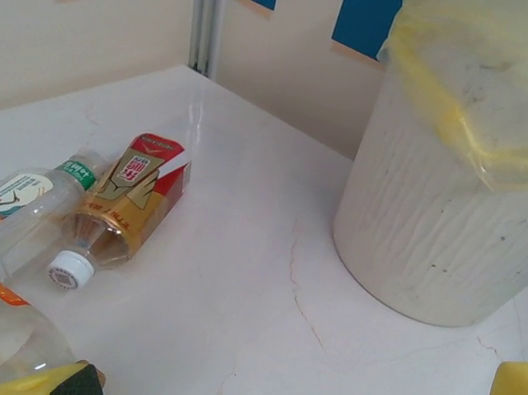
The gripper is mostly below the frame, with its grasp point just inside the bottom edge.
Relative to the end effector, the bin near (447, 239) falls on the right.
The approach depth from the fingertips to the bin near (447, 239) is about 23.0cm.
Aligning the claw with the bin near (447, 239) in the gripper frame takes 13.2cm right and 7.2cm down.
